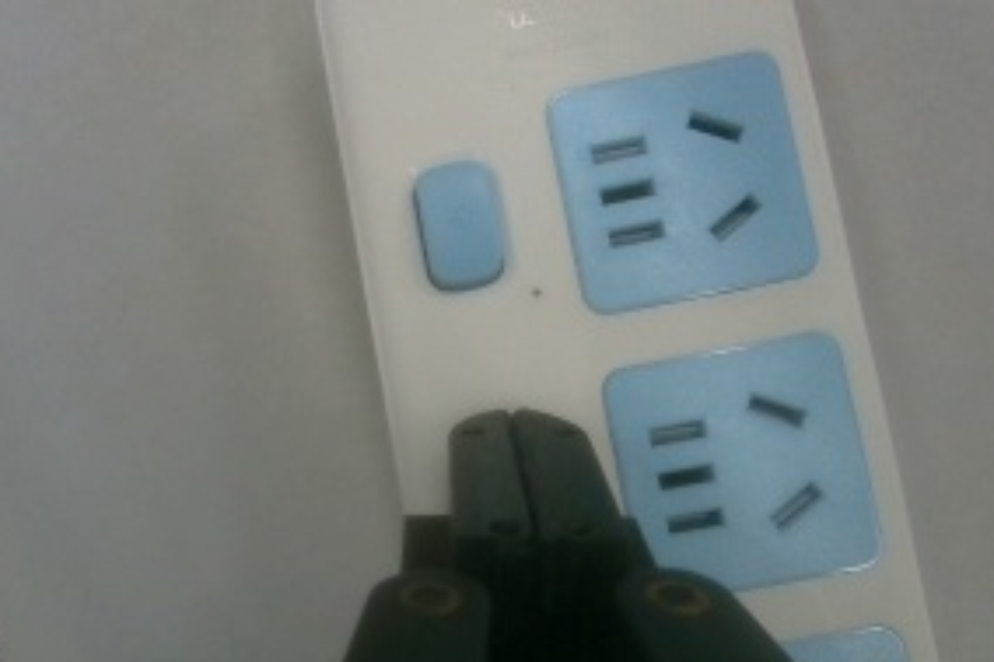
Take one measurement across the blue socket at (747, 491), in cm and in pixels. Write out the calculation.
Physical span ≈ 3.3 cm
Edge pixels: (720, 352), (766, 586)
Span in pixels = √((766 - 720)² + (586 - 352)²) = 238 px
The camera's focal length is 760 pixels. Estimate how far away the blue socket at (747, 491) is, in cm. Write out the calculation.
Distance from the camera = focal length × physical span / span in pixels = 760 × 3.3 / 238 = 10.5 cm
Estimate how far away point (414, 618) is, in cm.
6.7
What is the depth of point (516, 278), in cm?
11.0
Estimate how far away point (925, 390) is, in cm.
13.4
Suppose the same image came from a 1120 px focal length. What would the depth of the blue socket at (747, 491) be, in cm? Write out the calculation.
Distance from the camera = focal length × physical span / span in pixels = 1120 × 3.3 / 238 = 15.5 cm
